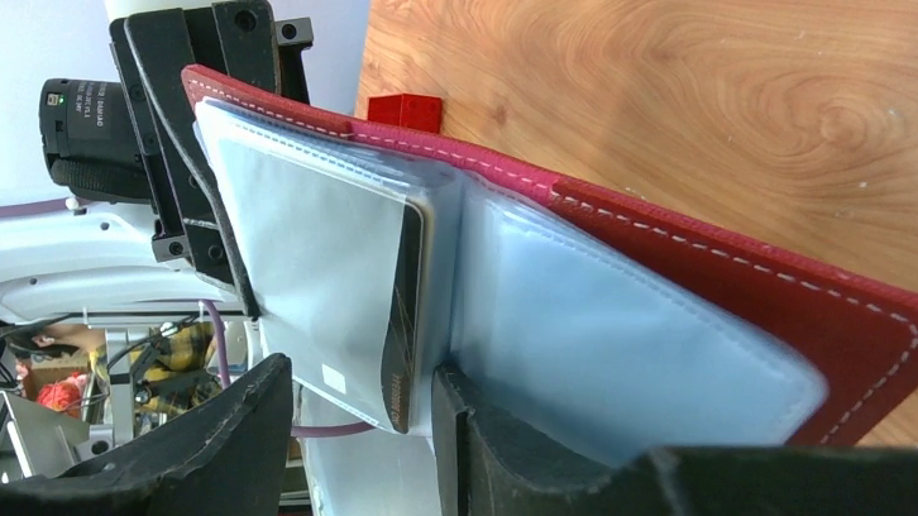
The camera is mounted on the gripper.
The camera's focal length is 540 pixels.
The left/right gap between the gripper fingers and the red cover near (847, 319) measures 7.4 cm to the right.
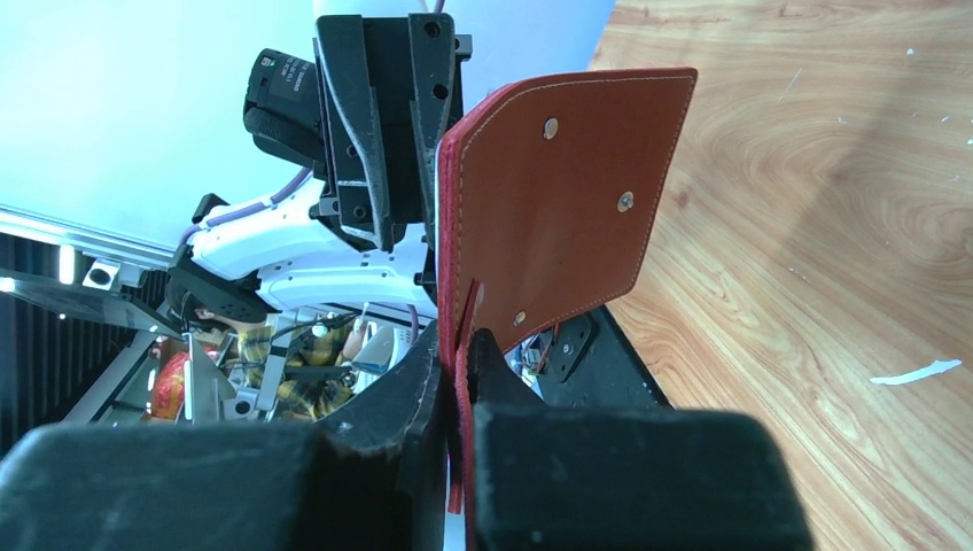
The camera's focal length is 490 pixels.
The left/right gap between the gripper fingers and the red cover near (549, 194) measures 2.6 cm to the right.
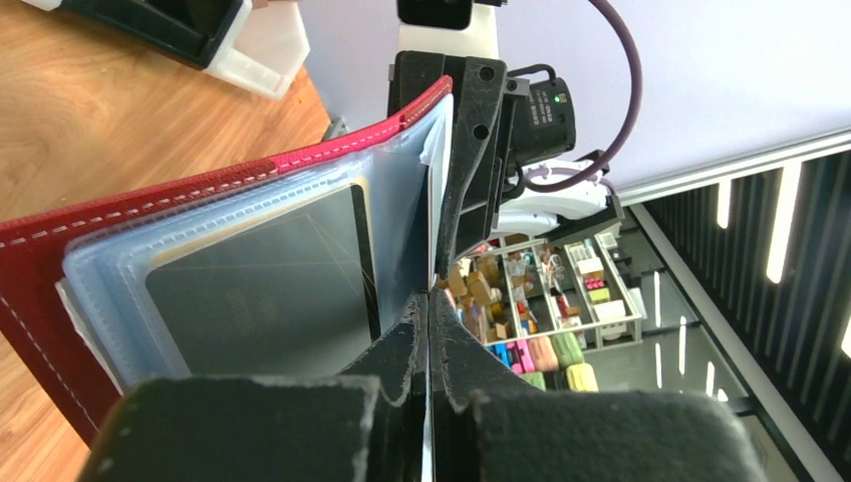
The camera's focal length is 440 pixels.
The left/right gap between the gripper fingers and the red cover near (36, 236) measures 7.6 cm to the left.
